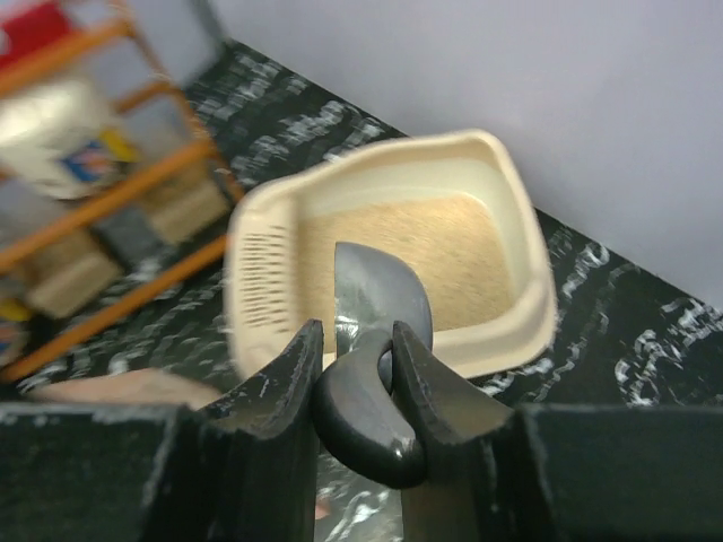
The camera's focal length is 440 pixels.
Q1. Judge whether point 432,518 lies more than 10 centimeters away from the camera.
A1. No

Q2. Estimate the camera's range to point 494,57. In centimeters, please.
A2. 46.7 centimeters

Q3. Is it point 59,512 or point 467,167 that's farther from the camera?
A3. Point 467,167

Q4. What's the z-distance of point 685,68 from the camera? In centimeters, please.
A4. 35.3 centimeters

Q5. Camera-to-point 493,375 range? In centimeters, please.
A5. 53.3 centimeters

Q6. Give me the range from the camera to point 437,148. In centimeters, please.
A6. 51.3 centimeters

